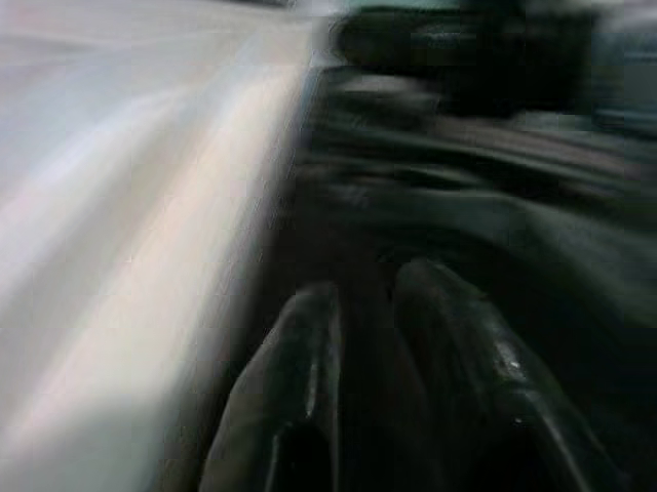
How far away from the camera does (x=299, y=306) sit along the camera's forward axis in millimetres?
79

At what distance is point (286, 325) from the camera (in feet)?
0.24

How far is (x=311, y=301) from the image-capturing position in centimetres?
8.0

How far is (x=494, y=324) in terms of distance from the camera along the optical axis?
0.227 ft

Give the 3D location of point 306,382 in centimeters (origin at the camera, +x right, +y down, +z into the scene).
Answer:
(-0.4, 2.1, 6.3)

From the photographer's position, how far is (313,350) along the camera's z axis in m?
0.07

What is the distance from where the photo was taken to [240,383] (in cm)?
6.5

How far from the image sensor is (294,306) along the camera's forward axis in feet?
0.26

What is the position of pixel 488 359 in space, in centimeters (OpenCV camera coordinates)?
(2.3, 1.7, 6.2)

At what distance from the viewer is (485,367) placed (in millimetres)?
61

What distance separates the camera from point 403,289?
0.09 meters

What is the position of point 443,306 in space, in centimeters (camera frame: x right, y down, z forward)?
(2.0, 1.1, 7.4)
